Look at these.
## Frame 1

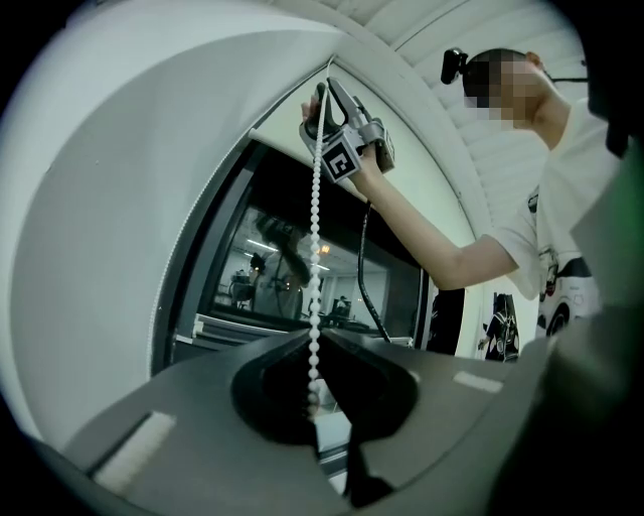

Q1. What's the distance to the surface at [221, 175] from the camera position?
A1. Somewhere near 24.0cm.

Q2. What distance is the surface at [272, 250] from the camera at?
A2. That's 30.9cm.

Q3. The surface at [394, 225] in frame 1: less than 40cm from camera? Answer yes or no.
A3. Yes.

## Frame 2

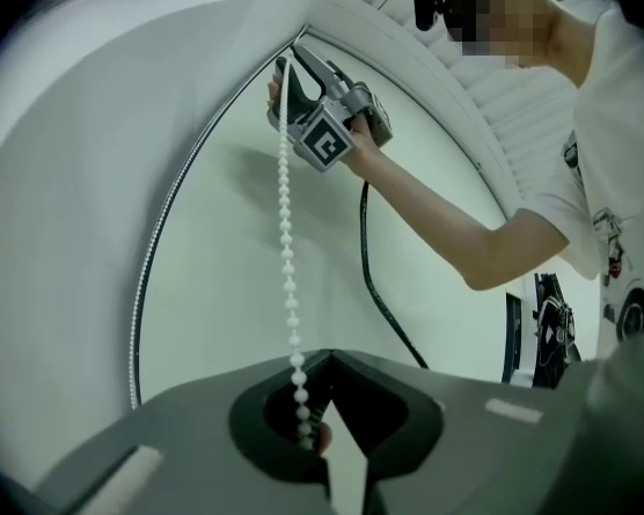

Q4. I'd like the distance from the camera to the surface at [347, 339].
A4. That's 26.2cm.

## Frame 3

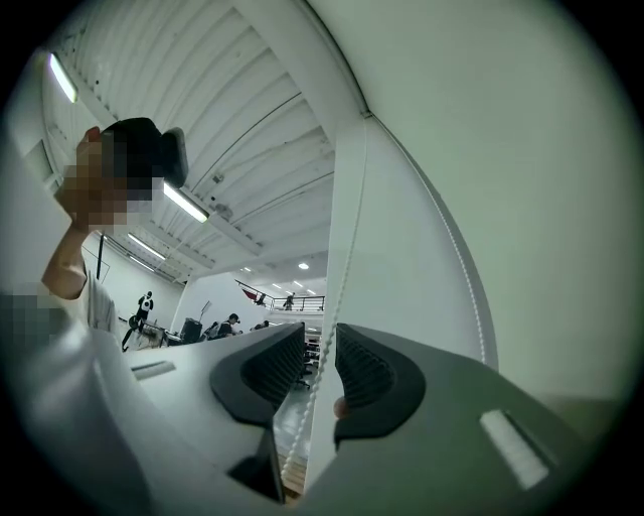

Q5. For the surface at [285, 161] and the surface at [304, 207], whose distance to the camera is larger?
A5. The surface at [304, 207], by depth.

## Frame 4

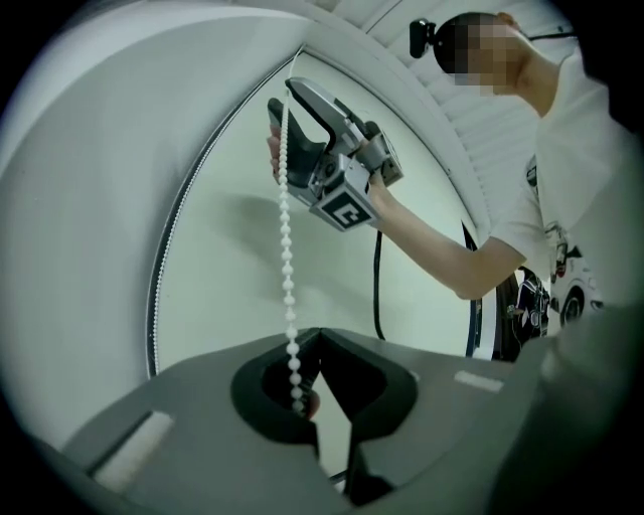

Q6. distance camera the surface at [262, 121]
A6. Roughly 26.4cm.

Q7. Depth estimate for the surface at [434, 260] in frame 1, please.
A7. Estimated at 23.6cm.

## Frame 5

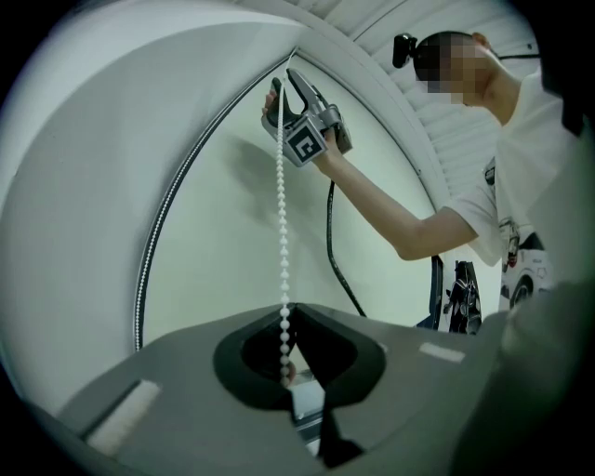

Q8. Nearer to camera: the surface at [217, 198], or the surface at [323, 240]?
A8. The surface at [217, 198] is nearer.

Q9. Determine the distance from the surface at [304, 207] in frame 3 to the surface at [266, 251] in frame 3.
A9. Looks like 103.3cm.

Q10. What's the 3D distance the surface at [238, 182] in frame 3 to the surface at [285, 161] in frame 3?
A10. Roughly 62.2cm.

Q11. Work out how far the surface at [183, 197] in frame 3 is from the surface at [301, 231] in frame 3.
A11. I'd say 146.6cm.

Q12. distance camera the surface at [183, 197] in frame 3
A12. 123.8cm, roughly.

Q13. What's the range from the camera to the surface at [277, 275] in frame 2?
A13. Roughly 24.5cm from the viewpoint.

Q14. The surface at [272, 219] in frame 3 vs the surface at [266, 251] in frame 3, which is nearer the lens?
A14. I'd say the surface at [272, 219] in frame 3.

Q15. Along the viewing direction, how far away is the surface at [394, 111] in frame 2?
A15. Estimated at 61.6cm.

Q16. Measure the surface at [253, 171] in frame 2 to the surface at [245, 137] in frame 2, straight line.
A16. 8.2cm or so.

